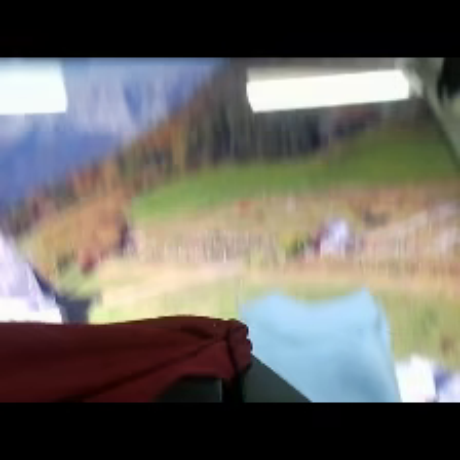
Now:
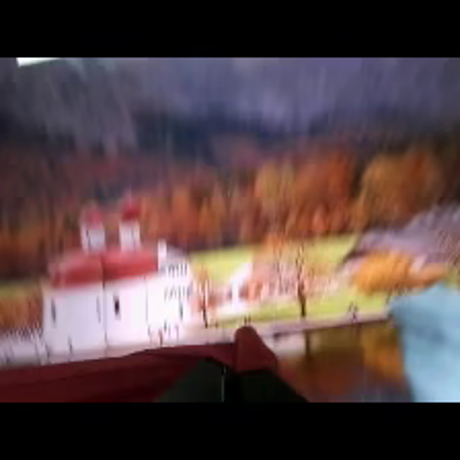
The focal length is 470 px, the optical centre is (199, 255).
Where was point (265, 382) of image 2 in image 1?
on the gripper
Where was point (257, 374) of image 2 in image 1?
on the gripper
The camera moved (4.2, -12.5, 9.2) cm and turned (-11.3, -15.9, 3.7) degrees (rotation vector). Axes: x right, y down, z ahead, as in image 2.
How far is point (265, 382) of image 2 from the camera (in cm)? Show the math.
Same point in image 1: it moves with the camera, so can't triangulate
Depth ≈ 15.2 cm
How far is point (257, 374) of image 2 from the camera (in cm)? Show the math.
Same point in image 1: it moves with the camera, so can't triangulate
Depth ≈ 16.0 cm
